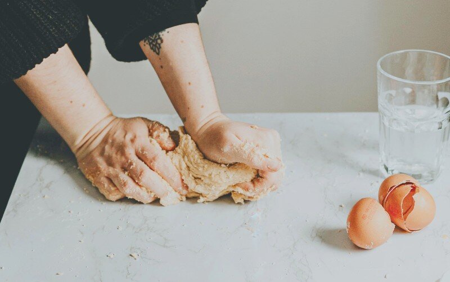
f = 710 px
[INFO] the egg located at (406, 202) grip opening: 4.2 centimeters
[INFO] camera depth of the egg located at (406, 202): 66.1 centimeters
